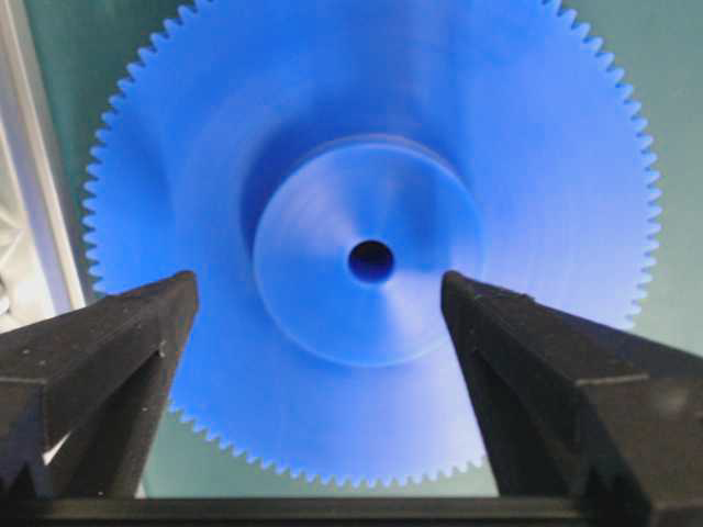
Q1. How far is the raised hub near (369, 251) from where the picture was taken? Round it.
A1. 19 centimetres

